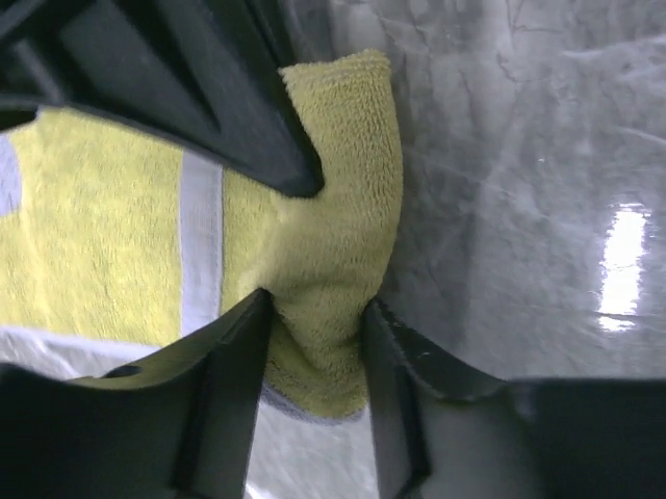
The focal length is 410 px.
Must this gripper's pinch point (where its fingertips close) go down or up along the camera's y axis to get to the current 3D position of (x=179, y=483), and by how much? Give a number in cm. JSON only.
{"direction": "down", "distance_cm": 2.2}

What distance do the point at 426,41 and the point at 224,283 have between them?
0.376ft

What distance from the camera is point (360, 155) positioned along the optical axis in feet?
0.395

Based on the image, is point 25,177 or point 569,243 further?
point 25,177

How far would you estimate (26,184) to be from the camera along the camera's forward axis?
20.3 cm

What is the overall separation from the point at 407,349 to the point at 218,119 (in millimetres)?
84

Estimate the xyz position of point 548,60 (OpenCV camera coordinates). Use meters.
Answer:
(0.062, -0.055, 0.116)

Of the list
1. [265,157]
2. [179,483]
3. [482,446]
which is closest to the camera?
[482,446]

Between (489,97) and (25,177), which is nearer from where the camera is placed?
(489,97)

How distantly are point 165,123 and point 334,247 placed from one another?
6.4cm

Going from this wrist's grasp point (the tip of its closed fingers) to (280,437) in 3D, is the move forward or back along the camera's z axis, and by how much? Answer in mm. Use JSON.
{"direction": "forward", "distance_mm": 36}

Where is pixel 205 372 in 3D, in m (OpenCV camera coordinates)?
(-0.024, 0.023, 0.077)

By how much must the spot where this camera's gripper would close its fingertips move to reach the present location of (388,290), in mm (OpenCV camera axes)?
(27, -4, 0)

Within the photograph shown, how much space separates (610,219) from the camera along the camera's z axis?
0.119 m

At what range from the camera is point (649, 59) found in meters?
0.107

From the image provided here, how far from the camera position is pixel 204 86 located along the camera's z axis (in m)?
0.115

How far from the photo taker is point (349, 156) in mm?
121

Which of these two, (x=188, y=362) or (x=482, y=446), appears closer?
(x=482, y=446)

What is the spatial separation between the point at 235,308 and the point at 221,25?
0.077 m

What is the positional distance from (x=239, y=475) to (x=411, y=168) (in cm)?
10.4

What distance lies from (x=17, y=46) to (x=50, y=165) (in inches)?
3.87

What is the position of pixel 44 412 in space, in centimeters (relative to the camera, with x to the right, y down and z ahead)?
(-2.7, 1.5, 3.8)

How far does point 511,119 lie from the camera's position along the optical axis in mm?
122

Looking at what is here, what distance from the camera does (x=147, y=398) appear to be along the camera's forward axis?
0.053m

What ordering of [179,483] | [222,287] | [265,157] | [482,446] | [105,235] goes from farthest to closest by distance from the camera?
1. [105,235]
2. [222,287]
3. [265,157]
4. [179,483]
5. [482,446]

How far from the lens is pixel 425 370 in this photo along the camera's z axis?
7.9 cm

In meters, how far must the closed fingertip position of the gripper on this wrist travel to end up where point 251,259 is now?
0.030
